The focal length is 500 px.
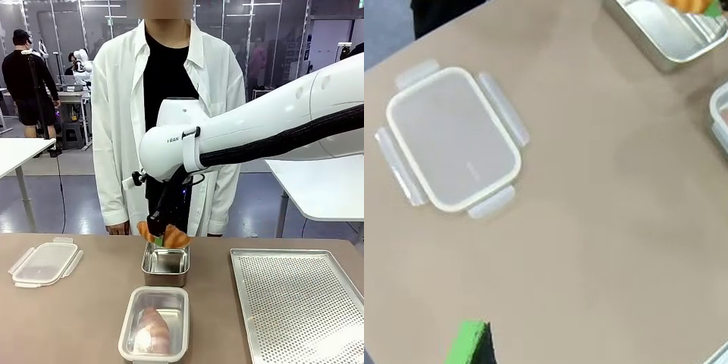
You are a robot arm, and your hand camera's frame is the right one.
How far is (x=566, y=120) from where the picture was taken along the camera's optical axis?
678 mm

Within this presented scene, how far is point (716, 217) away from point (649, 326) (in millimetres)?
176

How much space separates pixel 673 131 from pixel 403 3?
1.445m

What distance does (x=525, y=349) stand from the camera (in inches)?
23.25

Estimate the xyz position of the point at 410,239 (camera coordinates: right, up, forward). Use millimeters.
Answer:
(-176, -72, 622)

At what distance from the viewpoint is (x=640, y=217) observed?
64.5 centimetres

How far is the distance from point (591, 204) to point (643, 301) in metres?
0.143

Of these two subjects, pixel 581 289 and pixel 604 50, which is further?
pixel 604 50

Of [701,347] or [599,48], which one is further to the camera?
[599,48]

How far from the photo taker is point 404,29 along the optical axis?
1.743 metres

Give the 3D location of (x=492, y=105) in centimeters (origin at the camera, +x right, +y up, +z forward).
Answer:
(-7.5, 10.4, 67.6)

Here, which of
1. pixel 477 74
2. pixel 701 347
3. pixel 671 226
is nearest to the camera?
pixel 701 347

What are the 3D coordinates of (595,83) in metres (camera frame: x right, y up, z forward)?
(0.068, 0.141, 0.697)

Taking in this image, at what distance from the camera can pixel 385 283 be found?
606 mm

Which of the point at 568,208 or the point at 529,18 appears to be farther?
the point at 529,18

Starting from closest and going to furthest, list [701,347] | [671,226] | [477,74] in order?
[701,347], [671,226], [477,74]

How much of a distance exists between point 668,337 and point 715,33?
452 millimetres

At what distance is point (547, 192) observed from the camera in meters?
0.648

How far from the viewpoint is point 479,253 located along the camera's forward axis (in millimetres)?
621

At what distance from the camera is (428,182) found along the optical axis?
0.638m

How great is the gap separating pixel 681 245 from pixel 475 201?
275 millimetres

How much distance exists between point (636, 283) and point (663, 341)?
0.273 ft

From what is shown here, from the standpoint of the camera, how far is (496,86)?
2.243 feet
